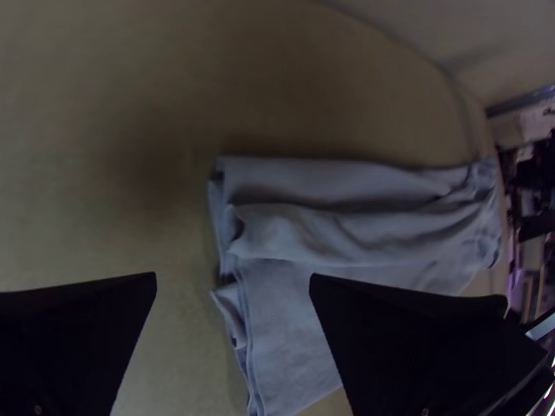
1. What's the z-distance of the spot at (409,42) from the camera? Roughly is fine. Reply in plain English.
The spot at (409,42) has a depth from the camera of 37 cm.
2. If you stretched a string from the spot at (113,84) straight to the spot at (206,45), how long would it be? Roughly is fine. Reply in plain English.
The real-world distance between the spot at (113,84) and the spot at (206,45) is approximately 8 cm.
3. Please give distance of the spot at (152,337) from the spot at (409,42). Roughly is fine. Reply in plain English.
From the spot at (152,337) to the spot at (409,42) it is 54 cm.
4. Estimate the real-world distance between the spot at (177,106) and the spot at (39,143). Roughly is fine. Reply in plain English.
The distance from the spot at (177,106) to the spot at (39,143) is 10 cm.
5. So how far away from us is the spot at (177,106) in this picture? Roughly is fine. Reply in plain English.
Along the camera's viewing axis, the spot at (177,106) is 16 cm out.
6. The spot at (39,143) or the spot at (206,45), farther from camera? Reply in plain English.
Of the spot at (39,143) and the spot at (206,45), the one sitting further away is the spot at (206,45).
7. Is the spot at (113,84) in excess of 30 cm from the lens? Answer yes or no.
No.
